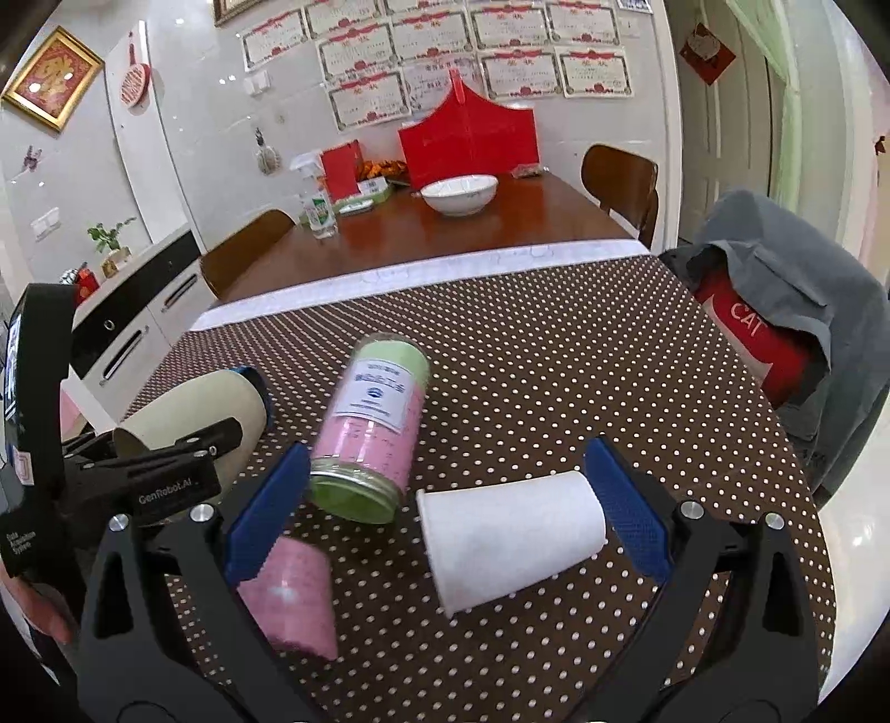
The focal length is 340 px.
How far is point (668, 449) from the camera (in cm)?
20.5
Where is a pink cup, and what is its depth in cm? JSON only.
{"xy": [295, 595], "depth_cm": 13.3}
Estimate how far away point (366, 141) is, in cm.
107.8
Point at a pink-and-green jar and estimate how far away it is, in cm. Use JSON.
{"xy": [373, 429], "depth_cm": 20.3}
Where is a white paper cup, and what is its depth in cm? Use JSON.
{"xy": [512, 540], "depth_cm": 13.7}
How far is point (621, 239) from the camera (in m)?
0.479
